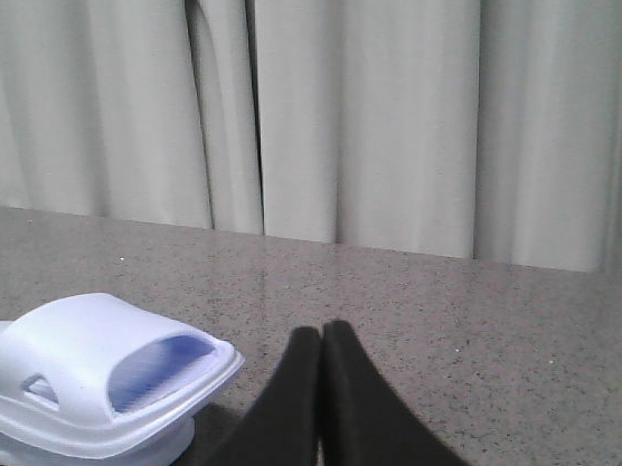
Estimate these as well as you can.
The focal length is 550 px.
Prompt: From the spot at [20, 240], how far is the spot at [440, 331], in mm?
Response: 526mm

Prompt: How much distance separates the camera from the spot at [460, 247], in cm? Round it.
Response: 64cm

